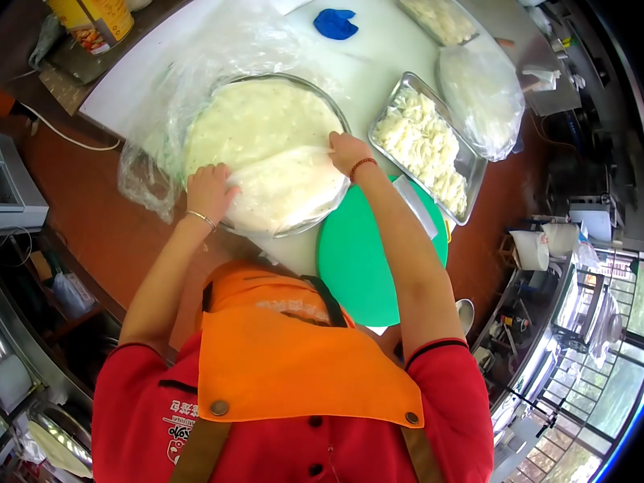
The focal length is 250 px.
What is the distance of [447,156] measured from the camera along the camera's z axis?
0.696m

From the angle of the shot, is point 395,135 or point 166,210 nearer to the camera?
point 166,210

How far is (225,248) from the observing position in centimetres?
136.2

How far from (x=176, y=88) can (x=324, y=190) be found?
1.346 ft

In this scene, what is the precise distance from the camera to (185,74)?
36.9 cm

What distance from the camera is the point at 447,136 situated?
2.294 feet

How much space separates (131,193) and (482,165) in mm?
1063

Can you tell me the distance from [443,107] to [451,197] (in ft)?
1.081

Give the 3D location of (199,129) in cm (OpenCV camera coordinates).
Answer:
(-26.8, -25.3, 46.2)

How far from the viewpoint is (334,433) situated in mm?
163

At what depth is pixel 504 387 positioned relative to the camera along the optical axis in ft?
3.777

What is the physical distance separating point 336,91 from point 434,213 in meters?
0.441

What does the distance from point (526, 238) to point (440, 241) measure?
1.965 meters

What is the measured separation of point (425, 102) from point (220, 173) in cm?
67.2

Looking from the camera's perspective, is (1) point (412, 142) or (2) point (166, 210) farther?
(1) point (412, 142)

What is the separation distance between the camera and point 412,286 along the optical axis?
1.063 feet

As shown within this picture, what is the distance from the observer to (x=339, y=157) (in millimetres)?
493

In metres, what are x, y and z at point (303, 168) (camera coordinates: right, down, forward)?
(-0.040, -0.166, 0.542)

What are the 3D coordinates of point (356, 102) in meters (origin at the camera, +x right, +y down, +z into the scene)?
(0.103, -0.387, 0.608)

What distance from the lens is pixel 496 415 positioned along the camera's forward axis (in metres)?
0.981
